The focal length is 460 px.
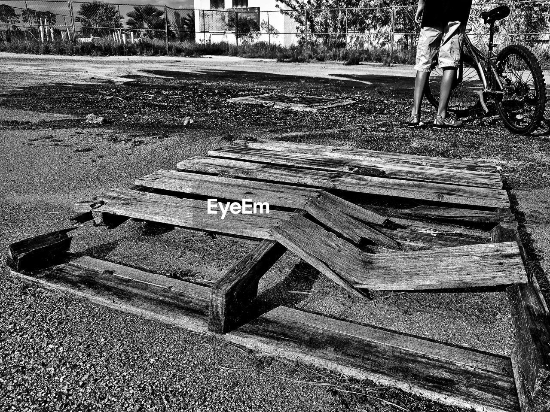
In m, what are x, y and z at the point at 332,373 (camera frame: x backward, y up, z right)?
(-1.59, -0.58, 0.20)

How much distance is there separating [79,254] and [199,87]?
7.17 m

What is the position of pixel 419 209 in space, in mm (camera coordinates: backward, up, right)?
(-2789, -20, 884)

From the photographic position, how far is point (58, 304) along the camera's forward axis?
2021mm

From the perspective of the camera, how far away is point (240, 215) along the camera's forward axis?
8.15 feet

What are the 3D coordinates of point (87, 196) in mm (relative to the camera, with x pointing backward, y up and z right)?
(-3363, 68, -1386)

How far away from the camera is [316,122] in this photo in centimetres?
601

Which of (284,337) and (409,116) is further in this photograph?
(409,116)

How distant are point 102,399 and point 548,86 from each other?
33.6ft

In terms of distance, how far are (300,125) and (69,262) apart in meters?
3.96

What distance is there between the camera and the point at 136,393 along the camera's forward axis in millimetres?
1520

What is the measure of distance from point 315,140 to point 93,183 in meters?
2.42

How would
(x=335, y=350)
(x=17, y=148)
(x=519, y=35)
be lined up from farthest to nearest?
1. (x=519, y=35)
2. (x=17, y=148)
3. (x=335, y=350)

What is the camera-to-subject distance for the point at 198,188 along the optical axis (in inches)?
112

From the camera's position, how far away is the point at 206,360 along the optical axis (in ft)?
5.51

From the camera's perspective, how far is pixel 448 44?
5250mm

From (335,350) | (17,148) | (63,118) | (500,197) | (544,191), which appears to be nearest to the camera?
(335,350)

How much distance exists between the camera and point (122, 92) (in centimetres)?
812

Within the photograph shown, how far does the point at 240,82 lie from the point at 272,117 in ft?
14.1

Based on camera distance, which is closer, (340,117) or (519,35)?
(340,117)

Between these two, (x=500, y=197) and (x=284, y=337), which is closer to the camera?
(x=284, y=337)

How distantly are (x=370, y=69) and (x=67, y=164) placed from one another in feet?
38.9

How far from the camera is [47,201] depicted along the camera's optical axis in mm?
3275
